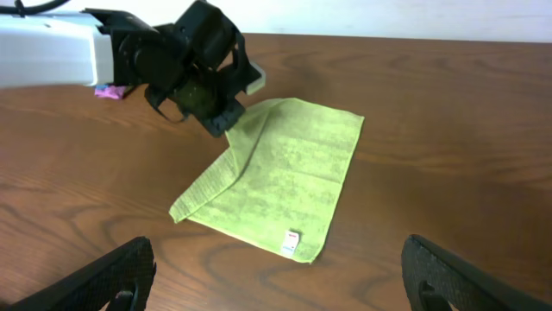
Approach-axis distance from fingertips to the cloth near (263, 193), please. Answer in centimetres. Tell me briefly. Around 34.2 centimeters to go.
What's the sideways correction so the jaws line up with the cloth near (263, 193), in centimetres? Tell me briefly. From here, 2.0 centimeters to the left.
